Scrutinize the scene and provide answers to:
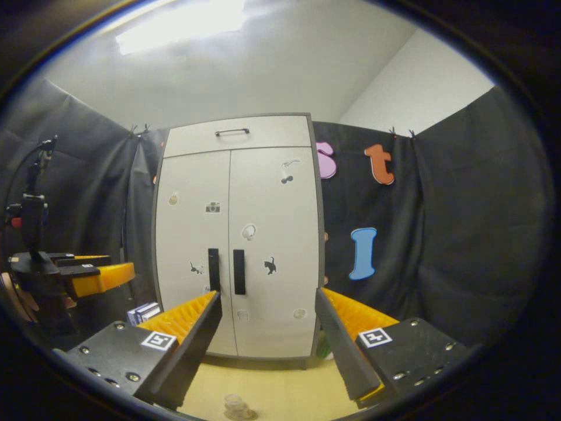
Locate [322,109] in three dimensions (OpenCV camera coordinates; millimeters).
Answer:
(606, -1581, 2201)

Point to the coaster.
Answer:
(242, 414)

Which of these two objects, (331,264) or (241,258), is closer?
(241,258)

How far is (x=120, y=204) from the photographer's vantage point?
0.684 meters

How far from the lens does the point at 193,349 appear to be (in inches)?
2.64

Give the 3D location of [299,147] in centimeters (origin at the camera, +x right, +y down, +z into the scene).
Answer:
(6.3, -22.6, 56.1)

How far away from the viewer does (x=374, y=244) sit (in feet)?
2.899

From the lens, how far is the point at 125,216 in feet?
2.346

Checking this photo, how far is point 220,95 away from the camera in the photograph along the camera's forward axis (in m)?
1.723

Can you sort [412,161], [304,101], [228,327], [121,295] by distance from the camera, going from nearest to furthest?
[228,327]
[121,295]
[412,161]
[304,101]

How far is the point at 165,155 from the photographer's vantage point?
53.0cm

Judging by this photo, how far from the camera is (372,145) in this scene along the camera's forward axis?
1002 millimetres

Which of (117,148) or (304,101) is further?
(304,101)

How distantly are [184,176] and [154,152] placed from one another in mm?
523

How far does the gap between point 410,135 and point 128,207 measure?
196.2 cm

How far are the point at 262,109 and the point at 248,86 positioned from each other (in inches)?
18.25

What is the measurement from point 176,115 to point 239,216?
88.90 inches

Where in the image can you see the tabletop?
[271, 389]

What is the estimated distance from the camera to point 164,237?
49.4 cm
